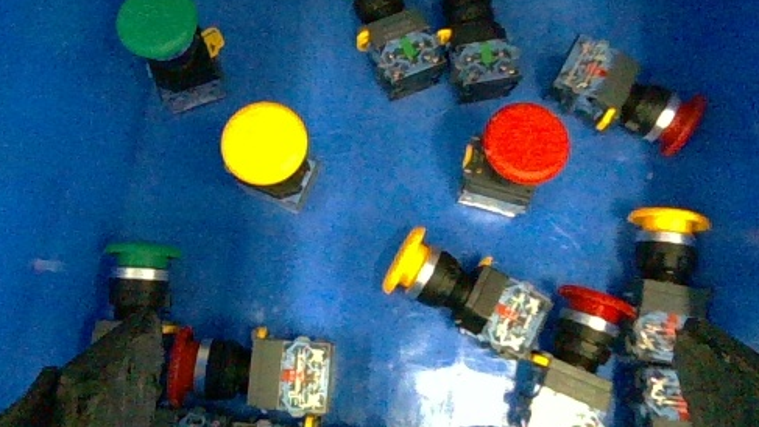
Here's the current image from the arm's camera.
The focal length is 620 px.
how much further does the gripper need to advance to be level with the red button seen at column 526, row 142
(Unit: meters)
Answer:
~0.172m
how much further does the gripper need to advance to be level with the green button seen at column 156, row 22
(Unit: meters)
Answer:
~0.209m
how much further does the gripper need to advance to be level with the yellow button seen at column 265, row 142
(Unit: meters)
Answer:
~0.169m
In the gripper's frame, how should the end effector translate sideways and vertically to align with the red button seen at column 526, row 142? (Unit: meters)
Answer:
0.067m right; 0.048m down
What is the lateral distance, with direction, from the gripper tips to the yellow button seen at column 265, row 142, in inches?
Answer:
1.9in left
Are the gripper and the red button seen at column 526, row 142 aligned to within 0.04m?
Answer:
No
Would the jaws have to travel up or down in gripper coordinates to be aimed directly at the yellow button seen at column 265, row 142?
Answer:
Down
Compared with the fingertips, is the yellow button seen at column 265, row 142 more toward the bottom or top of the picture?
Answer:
Top
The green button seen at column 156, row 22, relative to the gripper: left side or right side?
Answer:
Left
